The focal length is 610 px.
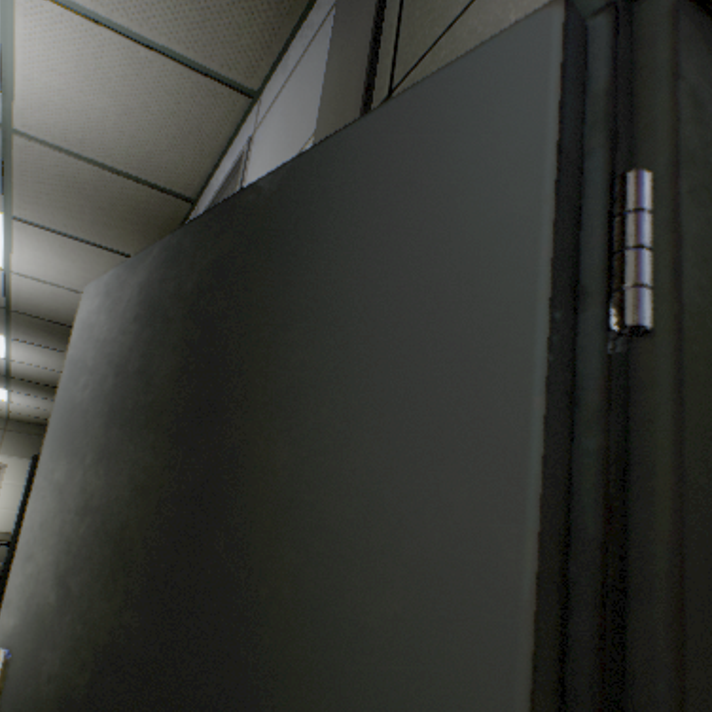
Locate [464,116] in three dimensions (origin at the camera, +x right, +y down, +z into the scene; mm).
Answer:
(138, -302, 817)

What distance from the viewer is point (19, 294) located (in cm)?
525

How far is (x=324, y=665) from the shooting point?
668 mm

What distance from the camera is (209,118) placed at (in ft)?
9.53

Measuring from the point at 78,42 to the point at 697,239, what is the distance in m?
2.68

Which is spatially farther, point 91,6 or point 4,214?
point 4,214

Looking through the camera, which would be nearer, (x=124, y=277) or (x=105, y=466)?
(x=105, y=466)

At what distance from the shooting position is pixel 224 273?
115 centimetres

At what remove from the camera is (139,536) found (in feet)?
3.49

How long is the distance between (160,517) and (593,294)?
785 millimetres

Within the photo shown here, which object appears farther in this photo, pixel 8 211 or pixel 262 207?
pixel 8 211

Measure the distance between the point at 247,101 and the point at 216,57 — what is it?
0.79 ft

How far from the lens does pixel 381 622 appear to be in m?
0.64

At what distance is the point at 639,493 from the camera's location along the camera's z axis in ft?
1.95

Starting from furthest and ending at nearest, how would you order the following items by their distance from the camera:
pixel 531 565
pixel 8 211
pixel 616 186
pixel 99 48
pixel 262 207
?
pixel 8 211 > pixel 99 48 > pixel 262 207 > pixel 616 186 > pixel 531 565

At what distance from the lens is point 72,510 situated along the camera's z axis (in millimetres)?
1310

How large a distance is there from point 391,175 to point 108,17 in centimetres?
213

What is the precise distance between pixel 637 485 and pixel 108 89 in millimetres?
2919

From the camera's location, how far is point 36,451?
38.0 ft

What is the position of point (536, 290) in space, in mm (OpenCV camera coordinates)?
(186, -64, 646)

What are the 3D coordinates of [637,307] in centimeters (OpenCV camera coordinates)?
(28, -4, 63)

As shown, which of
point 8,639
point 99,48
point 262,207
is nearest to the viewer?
point 262,207

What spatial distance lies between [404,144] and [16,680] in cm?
134
